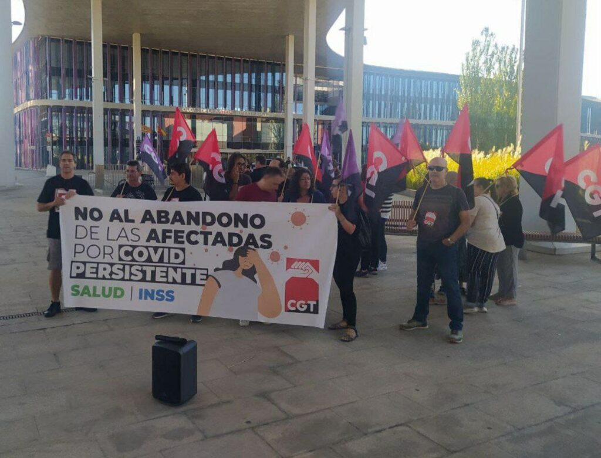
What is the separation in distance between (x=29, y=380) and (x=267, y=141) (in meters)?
62.7

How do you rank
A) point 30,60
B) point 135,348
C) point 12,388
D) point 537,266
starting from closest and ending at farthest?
1. point 12,388
2. point 135,348
3. point 537,266
4. point 30,60

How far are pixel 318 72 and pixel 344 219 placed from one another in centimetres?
6338

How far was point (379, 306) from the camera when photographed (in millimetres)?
8039

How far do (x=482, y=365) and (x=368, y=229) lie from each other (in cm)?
290

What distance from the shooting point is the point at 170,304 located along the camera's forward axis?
6738 mm

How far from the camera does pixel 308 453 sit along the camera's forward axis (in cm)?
401

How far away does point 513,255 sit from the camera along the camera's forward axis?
8188mm

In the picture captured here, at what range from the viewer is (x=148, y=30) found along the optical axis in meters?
44.8

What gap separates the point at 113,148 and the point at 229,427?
59.1 m

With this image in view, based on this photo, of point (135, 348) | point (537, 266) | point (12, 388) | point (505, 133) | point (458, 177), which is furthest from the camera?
point (505, 133)

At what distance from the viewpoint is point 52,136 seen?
2266 inches

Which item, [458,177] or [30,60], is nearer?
[458,177]

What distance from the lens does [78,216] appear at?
696 cm

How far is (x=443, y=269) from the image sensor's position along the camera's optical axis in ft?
21.6

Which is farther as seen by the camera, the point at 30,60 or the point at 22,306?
the point at 30,60

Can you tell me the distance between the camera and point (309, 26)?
30.3 metres

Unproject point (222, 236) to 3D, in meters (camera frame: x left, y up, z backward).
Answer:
(0.90, -0.09, -6.67)

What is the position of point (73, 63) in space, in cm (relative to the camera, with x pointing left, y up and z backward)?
(2187, 1601, -5619)

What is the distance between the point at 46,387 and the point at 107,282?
1946 mm

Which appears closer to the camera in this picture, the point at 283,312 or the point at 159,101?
the point at 283,312

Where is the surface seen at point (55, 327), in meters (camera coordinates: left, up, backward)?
(2.88, -1.16, -6.86)

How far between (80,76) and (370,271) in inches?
2159
